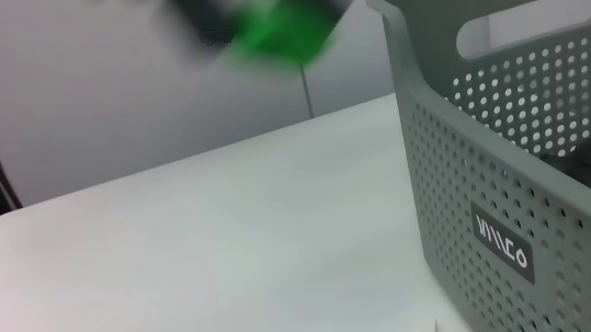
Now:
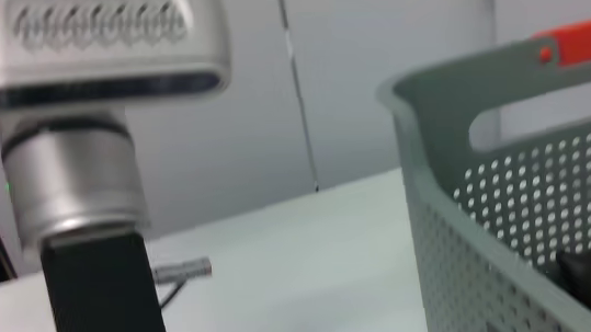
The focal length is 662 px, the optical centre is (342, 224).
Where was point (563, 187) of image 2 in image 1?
[546, 94]
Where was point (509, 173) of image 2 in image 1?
[495, 81]
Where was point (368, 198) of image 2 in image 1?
[363, 122]
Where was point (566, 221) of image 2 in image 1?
[549, 127]
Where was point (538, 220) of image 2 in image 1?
[523, 127]
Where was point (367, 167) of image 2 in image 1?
[361, 94]
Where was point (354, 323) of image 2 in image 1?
[351, 231]
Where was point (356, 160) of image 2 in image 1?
[350, 88]
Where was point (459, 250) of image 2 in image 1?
[447, 140]
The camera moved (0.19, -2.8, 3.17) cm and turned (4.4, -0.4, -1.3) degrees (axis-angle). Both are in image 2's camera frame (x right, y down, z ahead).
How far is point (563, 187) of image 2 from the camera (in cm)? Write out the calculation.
Match in image 1: (546, 94)
Lens distortion: small
With the camera's turn undone = (546, 94) rotated by (-4.4, 0.4, 1.3) degrees = (551, 151)
Parallax in y = 151 - 187 = -36 px
Pixels from centre = 151 - 224 = -73 px
Depth = (focal length * move down - pixels from centre * move ahead) / parallax = (662 * (-2.8) - (-73) * 3.17) / (-36) = (-1853.6 - (-231.41)) / (-36) = -1622.19 / (-36) = 45.1 cm
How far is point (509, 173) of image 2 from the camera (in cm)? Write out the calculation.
Match in image 1: (495, 81)
Lens distortion: small
With the camera's turn undone = (495, 81) rotated by (-4.4, 0.4, 1.3) degrees = (500, 137)
Parallax in y = 137 - 173 = -36 px
Pixels from centre = 137 - 224 = -87 px
Depth = (focal length * move down - pixels from centre * move ahead) / parallax = (662 * (-2.8) - (-87) * 3.17) / (-36) = (-1853.6 - (-275.79)) / (-36) = -1577.81 / (-36) = 43.8 cm
